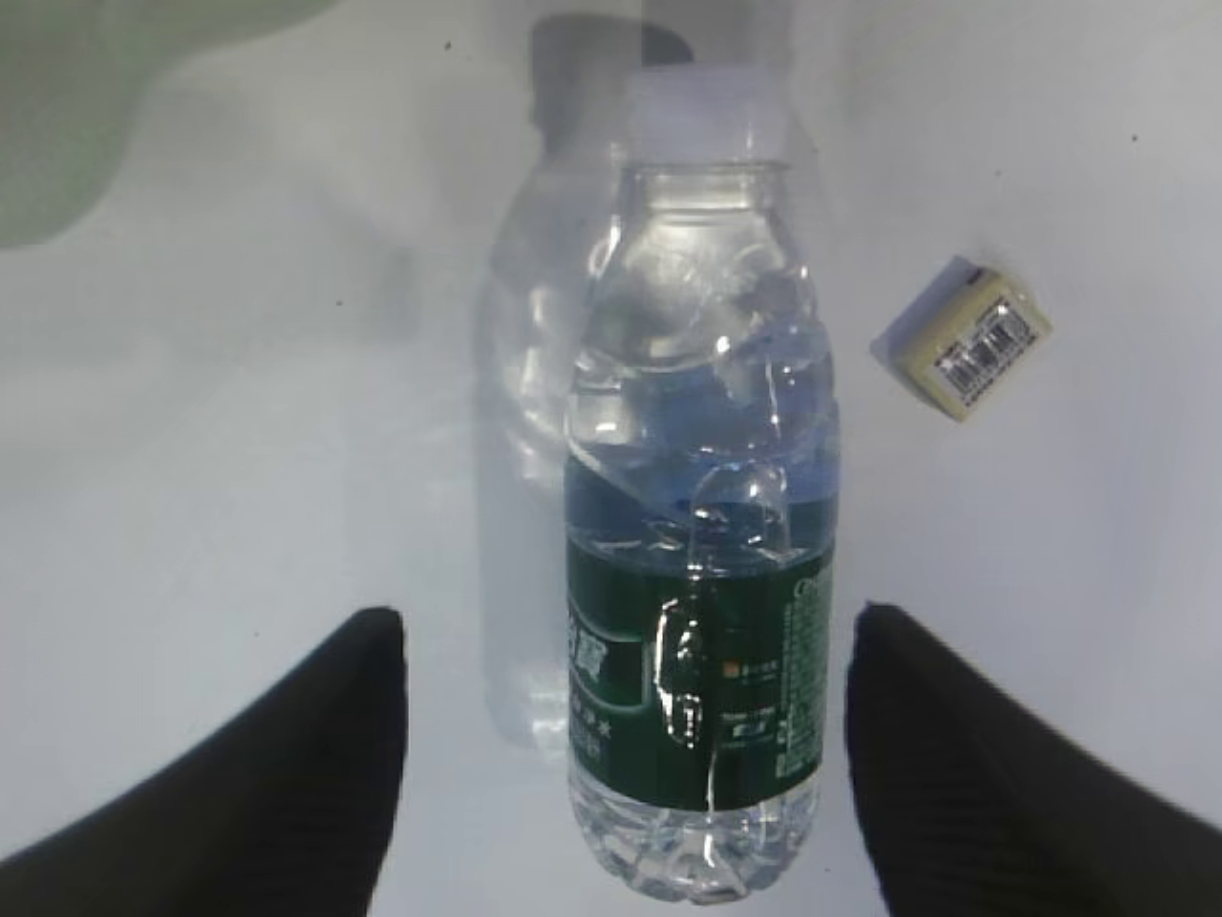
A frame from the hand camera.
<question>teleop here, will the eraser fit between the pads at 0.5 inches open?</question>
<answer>No.</answer>
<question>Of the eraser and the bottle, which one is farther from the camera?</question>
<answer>The eraser.</answer>
